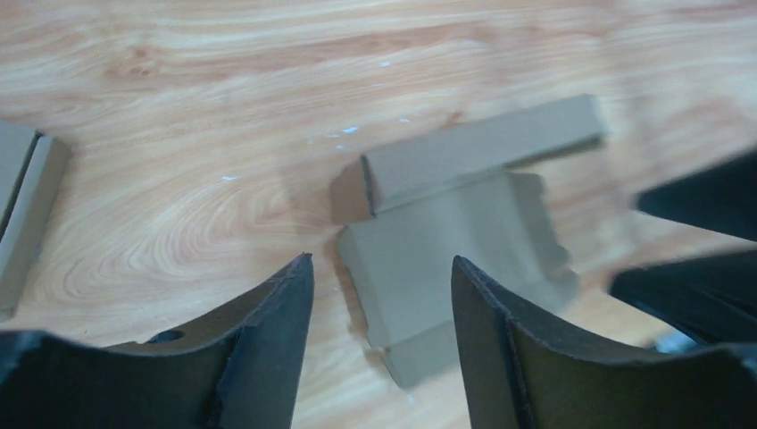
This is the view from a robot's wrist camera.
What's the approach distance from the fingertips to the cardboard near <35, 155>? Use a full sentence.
The approach depth from the fingertips to the cardboard near <35, 155> is about 2.0 inches.
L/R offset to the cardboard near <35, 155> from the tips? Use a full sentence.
Compared with the fingertips, the cardboard near <35, 155> sits off to the side by 6.2 inches left.
